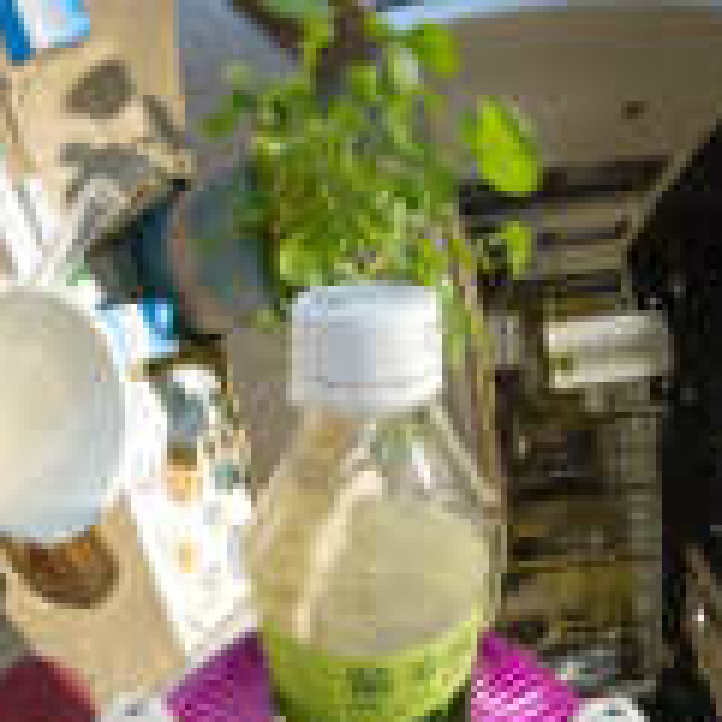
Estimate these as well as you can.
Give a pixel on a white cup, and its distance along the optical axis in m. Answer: (20, 402), 0.18 m
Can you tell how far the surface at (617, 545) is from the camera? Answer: Maybe 5.47 m.
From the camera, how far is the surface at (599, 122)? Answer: About 2.32 m from the camera.
